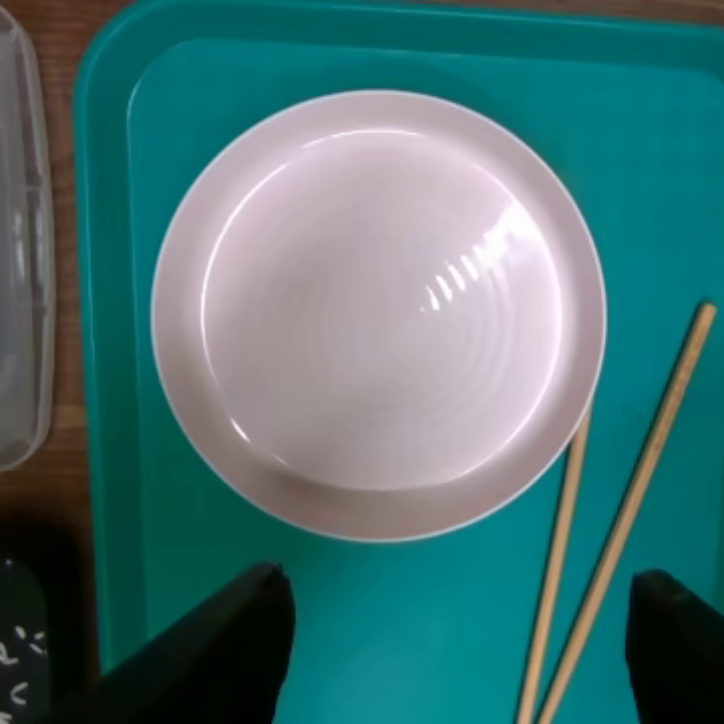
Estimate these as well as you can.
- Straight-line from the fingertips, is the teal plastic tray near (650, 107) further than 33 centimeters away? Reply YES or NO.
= NO
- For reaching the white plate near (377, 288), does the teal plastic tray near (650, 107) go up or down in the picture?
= down
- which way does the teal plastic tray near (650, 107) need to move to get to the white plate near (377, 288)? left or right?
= left
